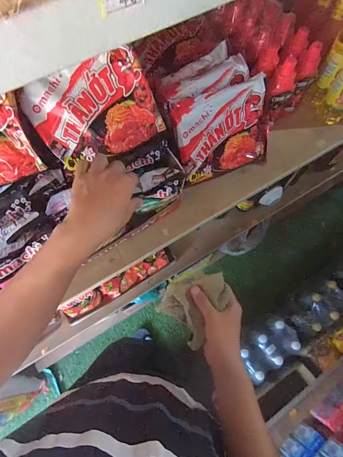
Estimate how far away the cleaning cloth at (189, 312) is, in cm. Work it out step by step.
Edge pixels: (227, 284), (189, 347)
Physical size ~ 12.2 cm
Size in the image = sqrt((227 - 189)**2 + (347 - 284)**2) = 74 px
Focal length ~ 260 px
Depth = focal length * physical size / size in the image = 260 * 12.2 / 74 = 42.9 cm
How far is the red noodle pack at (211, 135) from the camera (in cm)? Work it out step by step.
Edge pixels: (171, 122), (265, 89)
Physical size ~ 18.9 cm
Size in the image = sqrt((265 - 171)**2 + (122 - 89)**2) = 100 px
Depth = focal length * physical size / size in the image = 260 * 18.9 / 100 = 49.1 cm
